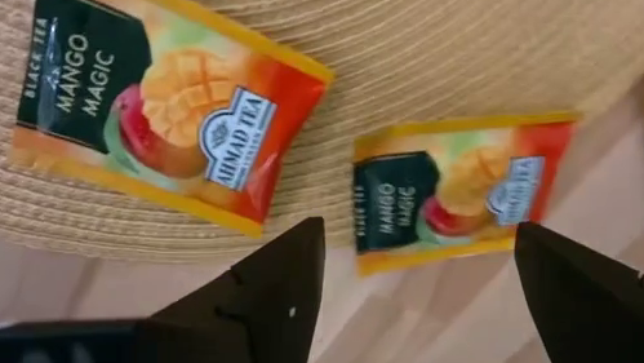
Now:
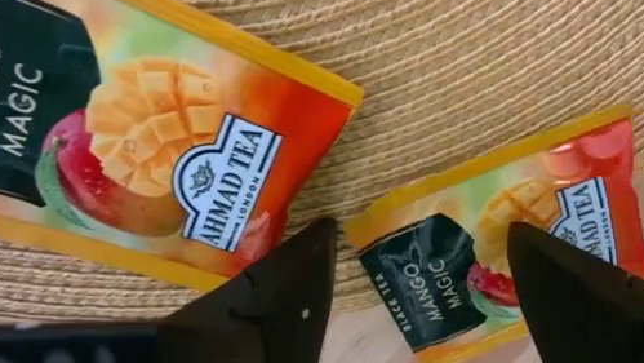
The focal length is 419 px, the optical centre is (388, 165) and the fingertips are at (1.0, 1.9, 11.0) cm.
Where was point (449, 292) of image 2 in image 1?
[406, 213]
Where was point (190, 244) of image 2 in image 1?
[209, 185]
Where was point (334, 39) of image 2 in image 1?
[314, 35]
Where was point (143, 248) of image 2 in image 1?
[175, 188]
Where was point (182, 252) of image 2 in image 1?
[203, 191]
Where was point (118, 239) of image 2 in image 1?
[157, 180]
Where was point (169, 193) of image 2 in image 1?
[196, 144]
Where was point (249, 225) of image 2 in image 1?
[253, 170]
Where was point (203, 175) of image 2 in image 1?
[220, 131]
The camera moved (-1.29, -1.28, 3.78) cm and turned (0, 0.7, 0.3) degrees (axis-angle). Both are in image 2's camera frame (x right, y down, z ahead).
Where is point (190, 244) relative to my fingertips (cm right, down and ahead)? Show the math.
Same point in image 1: (209, 185)
Lens distortion: small
Without the rotation = (209, 185) rotated by (0, -0.7, -0.3) degrees = (203, 186)
Shift in y = 186 - 244 = -58 px
Pixels from centre = 186 - 165 = 21 px
Depth = (focal length × move down - pixels from centre × move ahead) / shift = (419 × (-1.28) - 21 × 3.78) / (-58) = (-536.32 - 79.38) / (-58) = -615.7 / (-58) = 10.6 cm
Right of the camera = (x - centre x) × depth / focal length = (190 - 388) × 10.6 / 419 = -5.0 cm
Down from the camera = (y - centre y) × depth / focal length = (244 - 165) × 10.6 / 419 = 2.0 cm
Offset = (right, down, depth) - fingertips = (-5.0, 2.0, 10.6) - (1.0, 1.9, 11.0) = (-6.0, 0.1, -0.4) cm
If I closed now, would that point be between the fingertips? no
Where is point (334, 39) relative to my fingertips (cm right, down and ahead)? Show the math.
Same point in image 1: (314, 35)
Lens distortion: small
Without the rotation = (314, 35) rotated by (0, -0.7, -0.3) degrees = (308, 35)
Shift in x = 308 - 334 = -26 px
Pixels from centre = 308 - 388 = -80 px
Depth = (focal length × move right - pixels from centre × move ahead) / shift = (419 × (-1.29) - (-80) × 3.78) / (-26) = (-540.51 - (-302.4)) / (-26) = -238.11 / (-26) = 9.2 cm
Right of the camera = (x - centre x) × depth / focal length = (334 - 388) × 9.2 / 419 = -1.2 cm
Down from the camera = (y - centre y) × depth / focal length = (39 - 165) × 9.2 / 419 = -2.8 cm
Offset = (right, down, depth) - fingertips = (-1.2, -2.8, 9.2) - (1.0, 1.9, 11.0) = (-2.2, -4.7, -1.8) cm
If I closed now, would that point be between the fingertips? no
